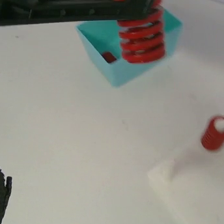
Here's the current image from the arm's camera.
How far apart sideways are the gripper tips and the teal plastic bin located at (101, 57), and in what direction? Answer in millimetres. left by 33 millimetres
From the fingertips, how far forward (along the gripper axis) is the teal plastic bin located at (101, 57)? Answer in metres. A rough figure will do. around 0.31 metres
